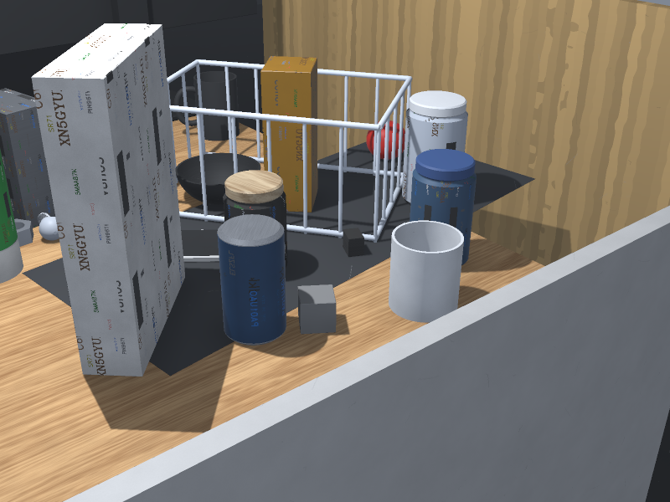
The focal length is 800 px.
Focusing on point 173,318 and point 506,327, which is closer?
point 506,327

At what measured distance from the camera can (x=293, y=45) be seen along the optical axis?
5.718 ft

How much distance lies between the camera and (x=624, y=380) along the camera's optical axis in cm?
79.6

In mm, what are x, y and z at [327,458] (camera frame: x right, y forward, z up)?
(-5, 525, -136)

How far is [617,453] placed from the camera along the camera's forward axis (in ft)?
2.82

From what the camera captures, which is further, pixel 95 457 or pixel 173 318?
pixel 173 318

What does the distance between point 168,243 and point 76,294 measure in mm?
148

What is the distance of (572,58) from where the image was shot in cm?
120.9

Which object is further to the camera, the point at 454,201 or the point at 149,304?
the point at 454,201

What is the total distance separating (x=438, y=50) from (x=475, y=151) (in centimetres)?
19.1

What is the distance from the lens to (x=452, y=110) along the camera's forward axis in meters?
1.05

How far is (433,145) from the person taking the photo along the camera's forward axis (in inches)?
42.04

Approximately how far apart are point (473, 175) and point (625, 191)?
39.2cm

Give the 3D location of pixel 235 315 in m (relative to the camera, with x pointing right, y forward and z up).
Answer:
(-0.100, 0.805, -0.065)

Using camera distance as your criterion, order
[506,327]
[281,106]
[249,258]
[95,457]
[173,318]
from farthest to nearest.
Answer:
[281,106]
[173,318]
[249,258]
[95,457]
[506,327]

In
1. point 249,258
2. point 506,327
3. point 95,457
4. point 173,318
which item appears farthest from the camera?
point 173,318

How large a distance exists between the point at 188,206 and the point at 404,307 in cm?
40.1

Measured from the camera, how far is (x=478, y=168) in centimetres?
125.3

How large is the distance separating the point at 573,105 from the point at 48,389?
87.2cm

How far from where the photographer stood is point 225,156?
1.18 meters

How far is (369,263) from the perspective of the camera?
978mm

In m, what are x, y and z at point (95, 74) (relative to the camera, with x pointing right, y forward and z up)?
(-0.194, 0.645, 0.143)

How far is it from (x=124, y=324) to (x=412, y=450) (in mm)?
309
